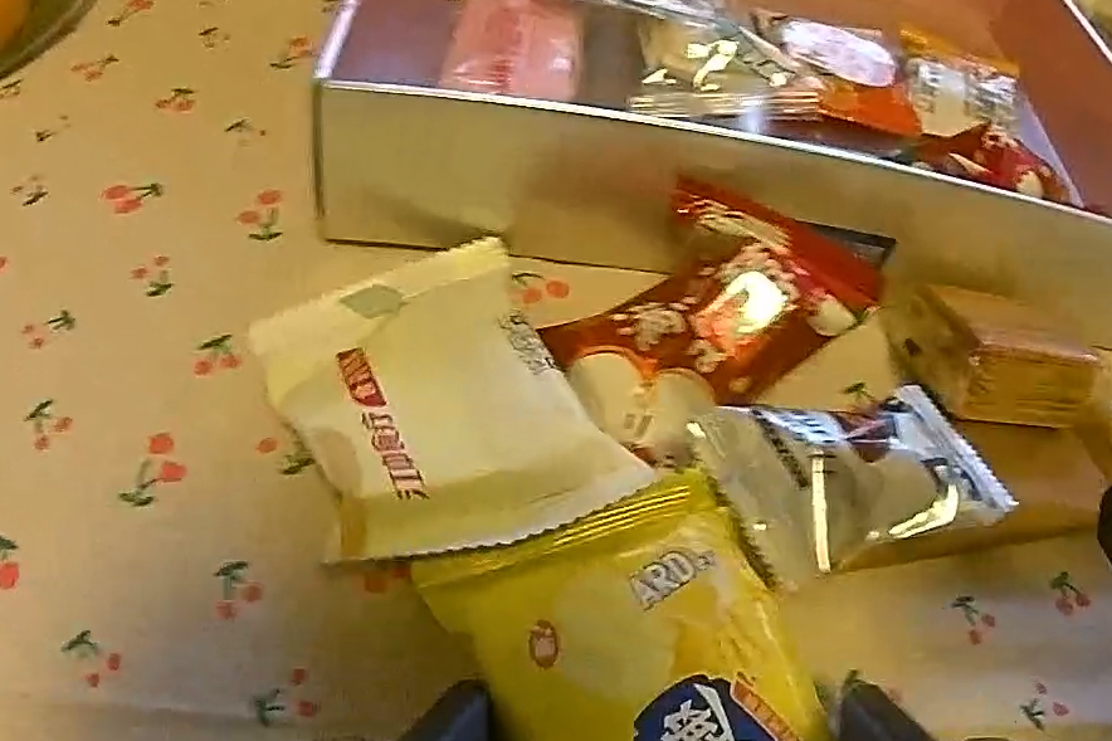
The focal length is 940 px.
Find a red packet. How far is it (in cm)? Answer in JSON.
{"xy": [739, 321], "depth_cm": 19.2}
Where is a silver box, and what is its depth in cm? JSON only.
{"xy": [550, 170], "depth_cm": 20.2}
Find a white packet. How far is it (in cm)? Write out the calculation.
Pixel: (437, 403)
Endpoints: (320, 468), (549, 358)
Size in pixels = sqrt((549 - 320)^2 + (468 - 358)^2) = 254 px
Real size ≈ 4.7 cm
Depth = focal length * real size / size in pixels = 940 * 4.7 / 254 = 17.4 cm
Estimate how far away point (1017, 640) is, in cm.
19.5
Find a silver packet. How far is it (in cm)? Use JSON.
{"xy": [852, 472], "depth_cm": 16.8}
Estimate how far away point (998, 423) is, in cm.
21.4
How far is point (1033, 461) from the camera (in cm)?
21.1
